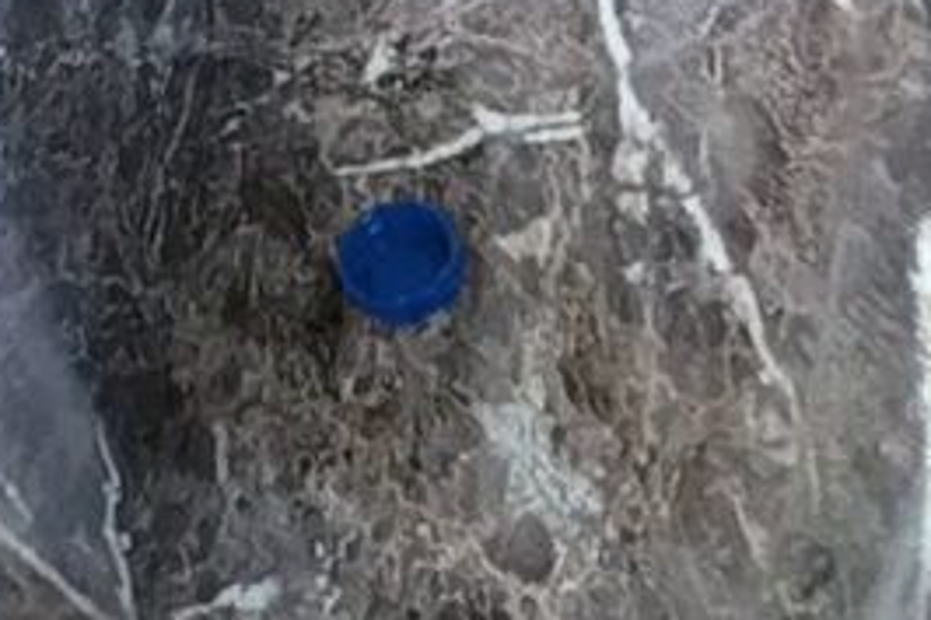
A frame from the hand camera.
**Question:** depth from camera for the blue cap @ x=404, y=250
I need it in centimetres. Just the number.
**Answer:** 31.4

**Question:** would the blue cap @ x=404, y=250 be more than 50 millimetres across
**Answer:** No.

